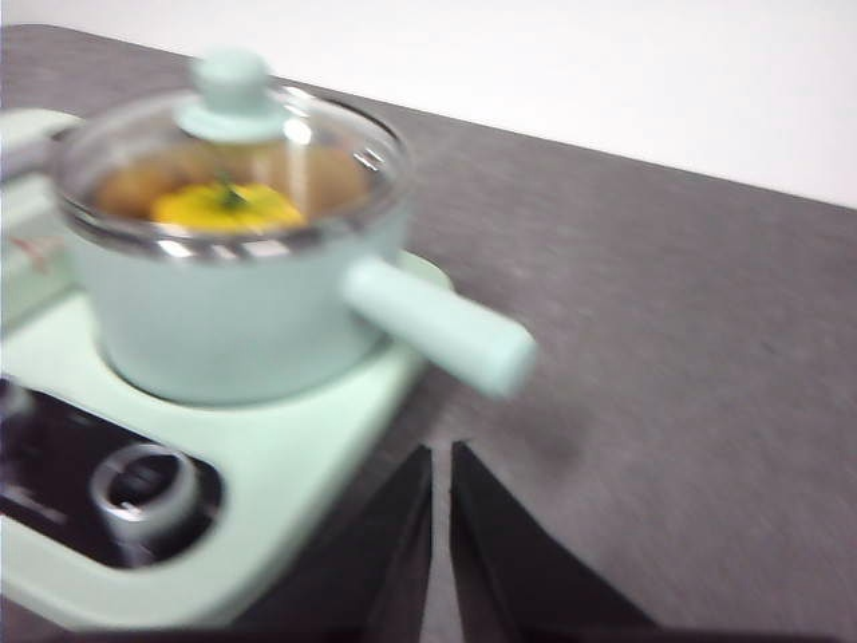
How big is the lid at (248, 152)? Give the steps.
Physical size ~ 14.8 cm
Edge pixels: (66, 210), (366, 116)
Size in pixels = sqrt((366 - 66)**2 + (210 - 116)**2) = 314 px
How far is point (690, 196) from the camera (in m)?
0.62
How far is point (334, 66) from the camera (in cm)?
77.3
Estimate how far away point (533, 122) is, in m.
0.71
